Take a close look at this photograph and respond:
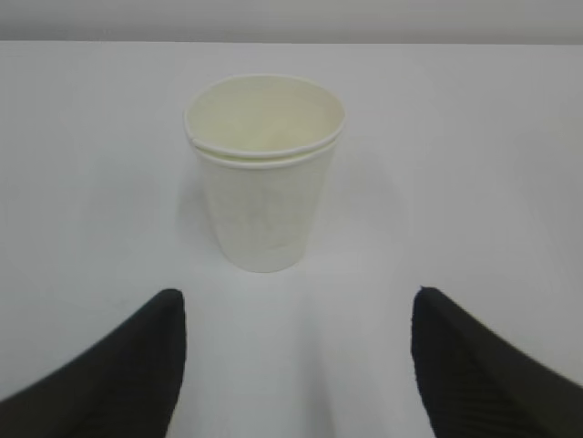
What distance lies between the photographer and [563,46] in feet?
1.58

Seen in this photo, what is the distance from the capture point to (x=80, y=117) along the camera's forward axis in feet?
1.12

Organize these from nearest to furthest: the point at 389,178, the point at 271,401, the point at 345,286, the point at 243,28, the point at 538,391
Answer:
the point at 538,391 < the point at 271,401 < the point at 345,286 < the point at 389,178 < the point at 243,28

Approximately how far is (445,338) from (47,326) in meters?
0.19

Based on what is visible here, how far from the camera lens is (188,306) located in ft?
0.74

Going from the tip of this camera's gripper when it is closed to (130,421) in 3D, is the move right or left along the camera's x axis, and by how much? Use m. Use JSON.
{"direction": "left", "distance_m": 0.032}

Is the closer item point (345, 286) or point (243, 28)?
point (345, 286)

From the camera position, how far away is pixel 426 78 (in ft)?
1.36

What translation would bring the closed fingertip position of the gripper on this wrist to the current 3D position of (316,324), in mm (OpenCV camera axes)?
(10, 28, 102)

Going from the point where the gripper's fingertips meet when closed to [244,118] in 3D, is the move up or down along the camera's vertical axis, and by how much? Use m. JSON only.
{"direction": "up", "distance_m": 0.077}

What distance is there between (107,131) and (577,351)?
1.049 feet

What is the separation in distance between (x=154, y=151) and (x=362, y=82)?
196 mm

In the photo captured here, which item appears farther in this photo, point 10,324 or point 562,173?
point 562,173

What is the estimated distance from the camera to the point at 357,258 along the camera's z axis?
0.26m

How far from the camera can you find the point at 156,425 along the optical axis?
99 mm

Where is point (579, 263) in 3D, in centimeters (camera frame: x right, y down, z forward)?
(16.6, 3.4, 26.0)

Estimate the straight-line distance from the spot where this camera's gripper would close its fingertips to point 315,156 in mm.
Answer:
89

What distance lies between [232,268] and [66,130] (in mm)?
178

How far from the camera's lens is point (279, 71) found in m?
0.41

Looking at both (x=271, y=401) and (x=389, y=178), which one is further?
(x=389, y=178)

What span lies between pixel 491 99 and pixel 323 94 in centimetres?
23.3

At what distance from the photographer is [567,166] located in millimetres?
327

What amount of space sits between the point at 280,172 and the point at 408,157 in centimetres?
16.6

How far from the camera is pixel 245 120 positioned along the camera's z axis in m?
0.24

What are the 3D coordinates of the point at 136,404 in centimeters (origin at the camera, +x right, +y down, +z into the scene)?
(-3.0, 3.9, 8.8)

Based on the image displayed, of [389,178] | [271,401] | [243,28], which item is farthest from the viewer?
[243,28]

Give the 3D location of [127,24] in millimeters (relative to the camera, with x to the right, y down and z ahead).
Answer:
(-167, -184, 462)
